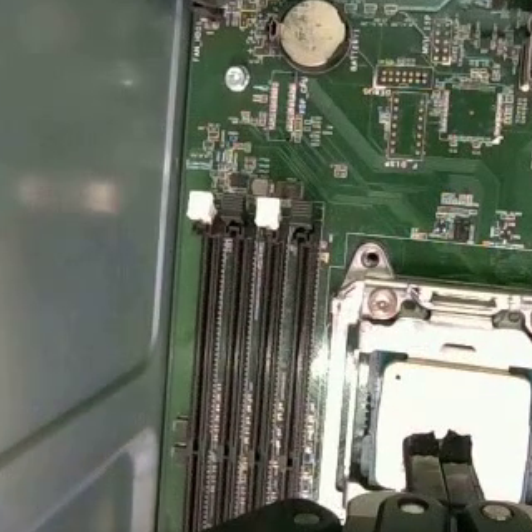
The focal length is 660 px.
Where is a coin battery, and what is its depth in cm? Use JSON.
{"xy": [310, 35], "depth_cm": 19.6}
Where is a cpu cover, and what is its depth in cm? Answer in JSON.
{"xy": [459, 404], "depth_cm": 18.7}
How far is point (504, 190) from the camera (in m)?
0.19
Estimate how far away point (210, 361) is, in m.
0.21
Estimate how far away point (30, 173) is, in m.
0.14
